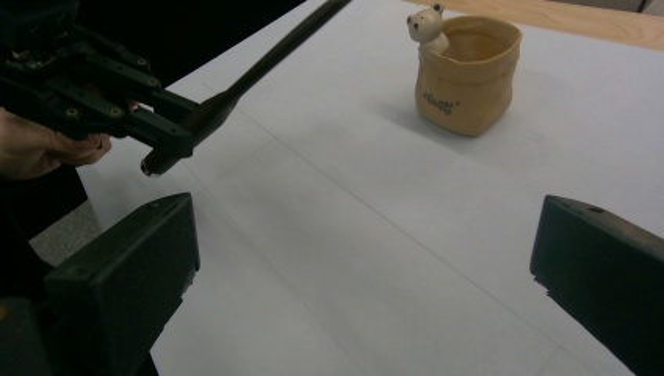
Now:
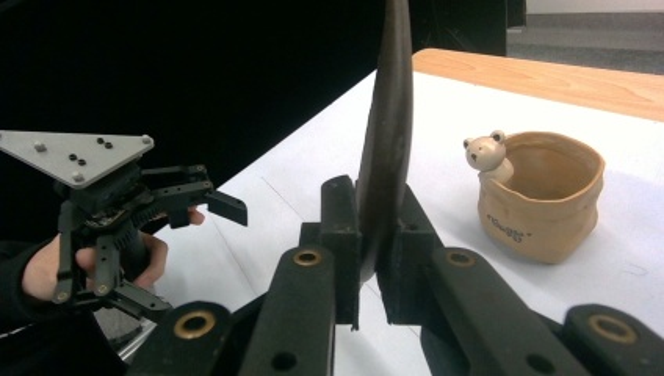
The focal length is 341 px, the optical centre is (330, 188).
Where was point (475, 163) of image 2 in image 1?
[416, 33]
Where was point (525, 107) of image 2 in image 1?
hidden
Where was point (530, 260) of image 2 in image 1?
[456, 136]
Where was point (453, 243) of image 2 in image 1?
[391, 127]
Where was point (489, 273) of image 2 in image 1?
on the gripper
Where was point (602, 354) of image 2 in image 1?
on the gripper
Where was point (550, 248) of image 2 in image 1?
[473, 117]
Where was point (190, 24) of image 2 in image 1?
out of view
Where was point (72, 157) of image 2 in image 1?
out of view
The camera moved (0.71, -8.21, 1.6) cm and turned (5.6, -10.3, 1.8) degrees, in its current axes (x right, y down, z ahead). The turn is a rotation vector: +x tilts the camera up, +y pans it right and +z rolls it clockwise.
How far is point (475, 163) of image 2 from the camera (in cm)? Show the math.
Same point in image 1: (416, 33)
Lens distortion: small
Corrected for the turn = (416, 33) rotated by (-5.6, 10.3, -1.8) degrees = (475, 60)
Shift in y = 60 - 163 = -103 px
Pixels from centre = 60 - 188 = -128 px
Depth = (focal length × move down - pixels from centre × move ahead) / shift = (341 × (-8.21) - (-128) × 1.6) / (-103) = (-2799.61 - (-204.8)) / (-103) = -2594.81 / (-103) = 25.2 cm
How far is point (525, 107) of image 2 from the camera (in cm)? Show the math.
Same point in image 1: hidden, so can't triangulate
Depth ≈ 40.2 cm
